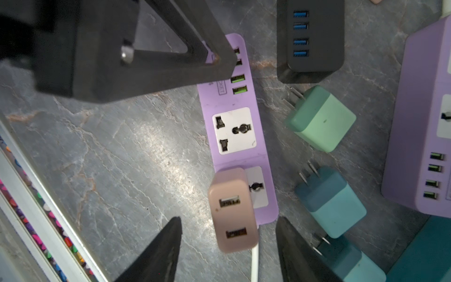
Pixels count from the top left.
Q1. Hit the teal plastic USB adapter plug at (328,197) from its left side, as seen in the image: would it move toward the picture's middle?
A1. No

Q2. Turn the picture a quarter turn counterclockwise: would the teal plastic USB adapter plug be above or below the lilac power strip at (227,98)?
A2. Above

